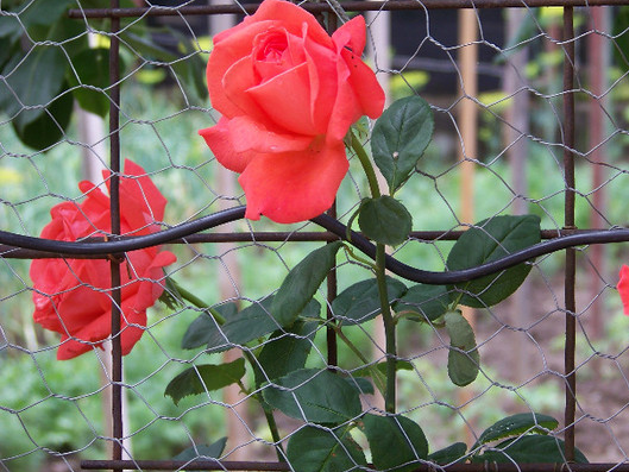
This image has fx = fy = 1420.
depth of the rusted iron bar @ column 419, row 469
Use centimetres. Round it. Roughly 67 centimetres.
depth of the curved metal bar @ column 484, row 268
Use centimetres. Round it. Roughly 65 centimetres.
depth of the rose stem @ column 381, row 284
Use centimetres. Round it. Roughly 66 centimetres.
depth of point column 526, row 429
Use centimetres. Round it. Roughly 68 centimetres.
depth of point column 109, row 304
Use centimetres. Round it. Roughly 70 centimetres.
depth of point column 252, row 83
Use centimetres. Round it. Roughly 59 centimetres.
